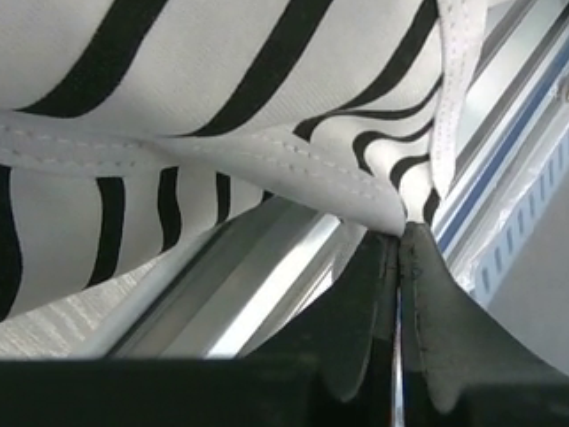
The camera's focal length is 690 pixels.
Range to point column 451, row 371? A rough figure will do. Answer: 76 mm
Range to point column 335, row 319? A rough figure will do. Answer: 95 mm
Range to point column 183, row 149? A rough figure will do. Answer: 117 mm
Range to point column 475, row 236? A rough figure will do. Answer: 263 mm
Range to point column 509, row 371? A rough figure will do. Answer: 76 mm
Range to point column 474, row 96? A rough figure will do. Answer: 231 mm
